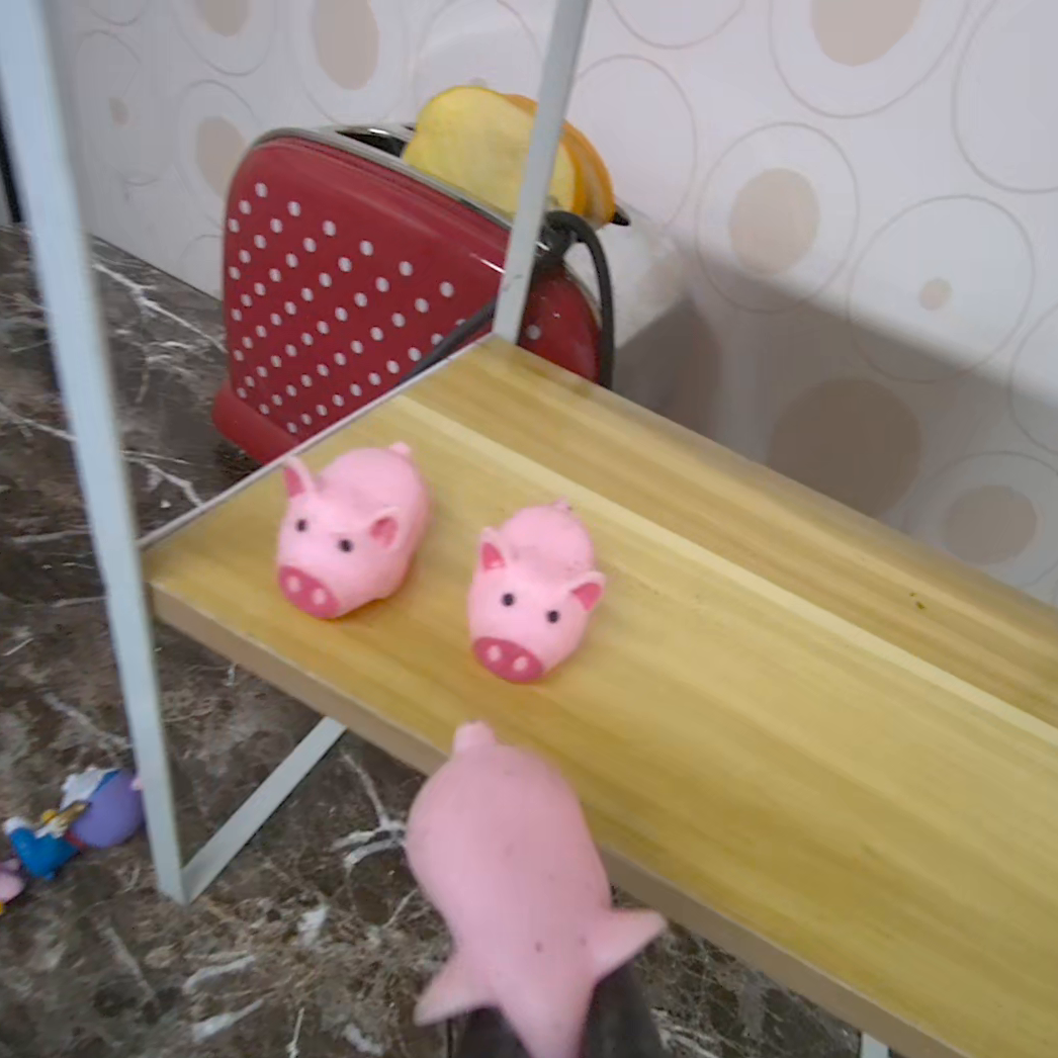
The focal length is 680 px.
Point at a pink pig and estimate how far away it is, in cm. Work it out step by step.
Pixel: (355, 512)
Endpoints: (353, 449), (353, 609)
Size in pixels = 609 − 449 = 160 px
Physical size ≈ 4.0 cm
Distance from the camera = focal length × physical size / size in pixels = 680 × 4.0 / 160 = 17.0 cm
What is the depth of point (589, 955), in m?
0.080
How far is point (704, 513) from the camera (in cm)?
25.4
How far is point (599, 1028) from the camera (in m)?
0.077
